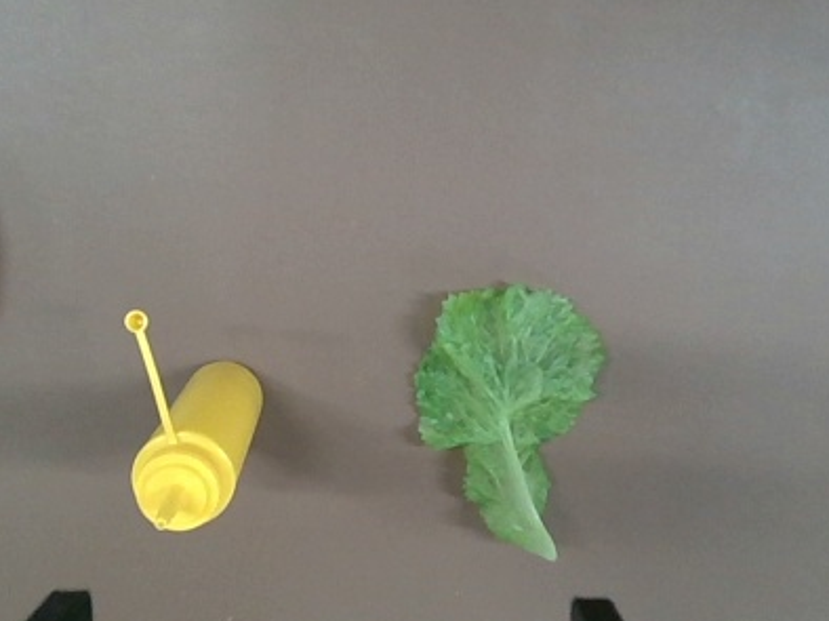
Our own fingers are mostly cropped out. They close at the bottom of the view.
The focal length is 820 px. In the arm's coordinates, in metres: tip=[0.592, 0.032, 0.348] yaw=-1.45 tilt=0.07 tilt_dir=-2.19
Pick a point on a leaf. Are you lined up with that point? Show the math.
Leaf: at (503, 390)
Where the gripper would land: (342, 325)
Error right in the picture ≈ 0.097 m
Error up in the picture ≈ -0.039 m
Picture right, in the arm's axes = (cos(yaw), sin(yaw)) = (cos(-1.45), sin(-1.45)) = (0.121, -0.993)
Picture up, in the arm's axes = (-sin(yaw), cos(yaw)) = (0.993, 0.121)
Move = error right × picture right + error up × picture up = 0.097 × (0.121, -0.993) + (-0.039) × (0.993, 0.121) = (-0.027, -0.101) m
Target = tip + move = (0.592, 0.032) + (-0.027, -0.101) = (0.565, -0.069) m
Length of the move = √((-0.027)² + (-0.101)²) = 0.105 m
Lined up (within 0.02 m)? 0.105 ≥ 0.02, so no
